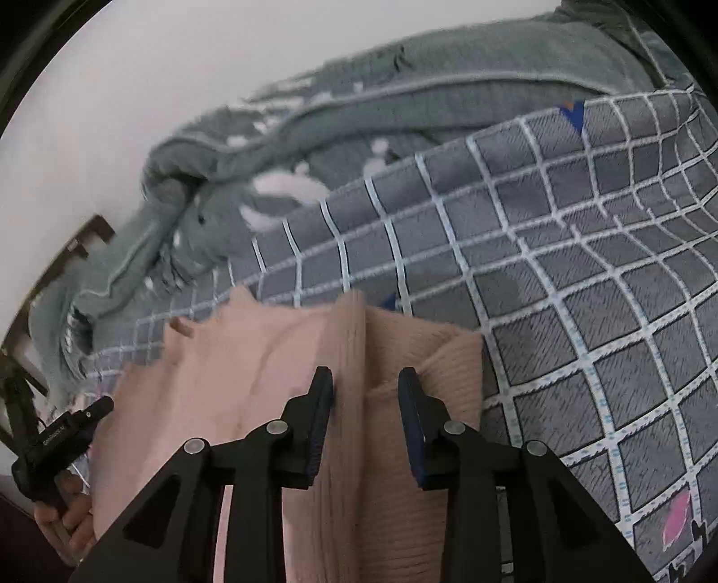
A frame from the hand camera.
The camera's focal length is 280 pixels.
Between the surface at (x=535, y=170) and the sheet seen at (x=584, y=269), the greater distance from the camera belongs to the surface at (x=535, y=170).
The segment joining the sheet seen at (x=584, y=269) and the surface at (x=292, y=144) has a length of 26.1cm.
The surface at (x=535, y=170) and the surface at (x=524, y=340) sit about 12.3cm from each other.
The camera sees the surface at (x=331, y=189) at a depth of 22.9cm.
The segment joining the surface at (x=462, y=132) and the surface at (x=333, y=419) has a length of 22.0cm.
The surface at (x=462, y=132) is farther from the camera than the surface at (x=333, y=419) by 6.7cm.
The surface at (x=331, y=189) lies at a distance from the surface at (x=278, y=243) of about 7.0cm.
